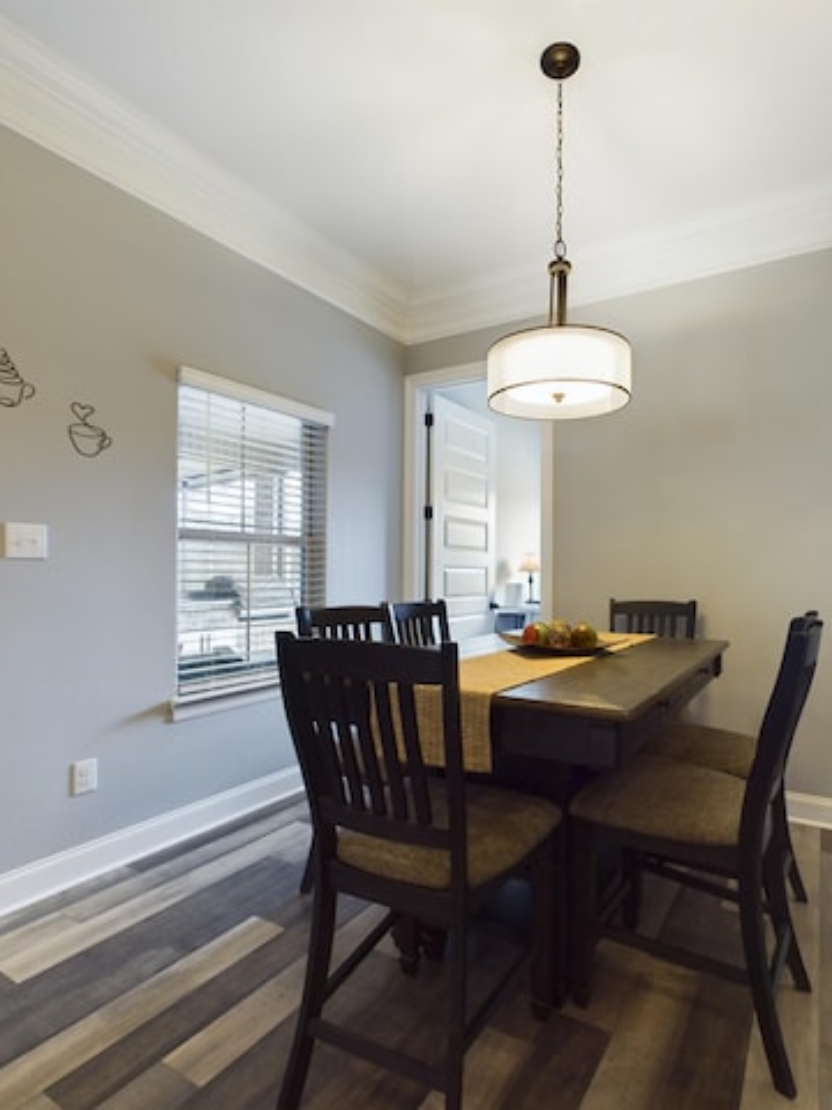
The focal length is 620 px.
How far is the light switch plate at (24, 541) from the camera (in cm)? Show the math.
Endpoints: (0, 541), (48, 541)
Actual size ≈ 16.2 cm
Apparent size = 48 - 0 = 48 px
Distance = focal length · actual size / apparent size = 620 · 16.2 / 48 = 209.2 cm
